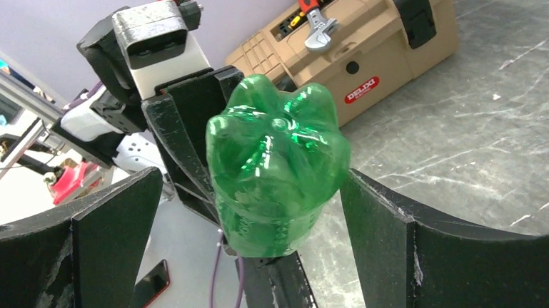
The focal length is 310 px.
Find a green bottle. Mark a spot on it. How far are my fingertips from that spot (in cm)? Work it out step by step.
Where the fingertips would meet: at (250, 174), depth ≈ 14.9 cm
Green bottle: at (276, 143), depth ≈ 12.0 cm
Forward = object depth − fingertip depth = 12.0 − 14.9 = -2.9 cm
Right of the fingertips ≈ 1.1 cm
Down from the fingertips ≈ -1.6 cm
Straight-line distance = √(forward² + right² + down²) = √((-2.9)² + 1.1² + (-1.6)²) = 3.5 cm
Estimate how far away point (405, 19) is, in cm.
51.6
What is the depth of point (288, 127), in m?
0.12
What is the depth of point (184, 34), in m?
0.21
